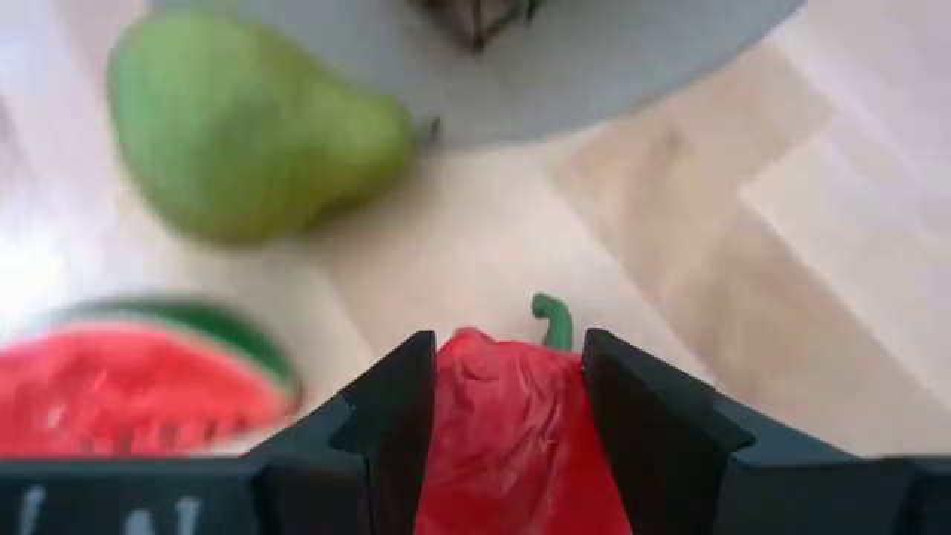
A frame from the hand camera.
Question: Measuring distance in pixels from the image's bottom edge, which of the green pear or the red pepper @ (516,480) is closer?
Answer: the red pepper

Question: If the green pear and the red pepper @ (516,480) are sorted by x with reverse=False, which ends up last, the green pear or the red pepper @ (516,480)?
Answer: the red pepper

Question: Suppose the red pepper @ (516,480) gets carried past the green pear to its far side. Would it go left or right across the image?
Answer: left

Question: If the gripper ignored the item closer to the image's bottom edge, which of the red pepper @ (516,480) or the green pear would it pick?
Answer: the green pear

